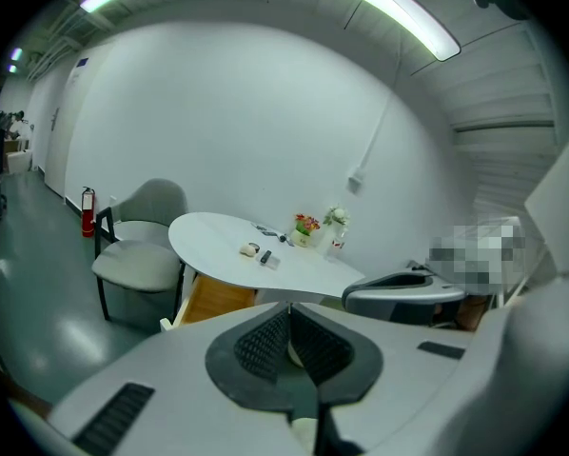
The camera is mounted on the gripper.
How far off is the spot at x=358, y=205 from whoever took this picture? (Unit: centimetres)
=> 97.0 centimetres
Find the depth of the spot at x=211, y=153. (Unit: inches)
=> 31.2 inches
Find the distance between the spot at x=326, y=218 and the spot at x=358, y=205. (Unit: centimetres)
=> 27.5 centimetres
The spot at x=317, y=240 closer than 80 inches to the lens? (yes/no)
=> yes
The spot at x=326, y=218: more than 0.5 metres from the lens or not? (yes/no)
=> yes
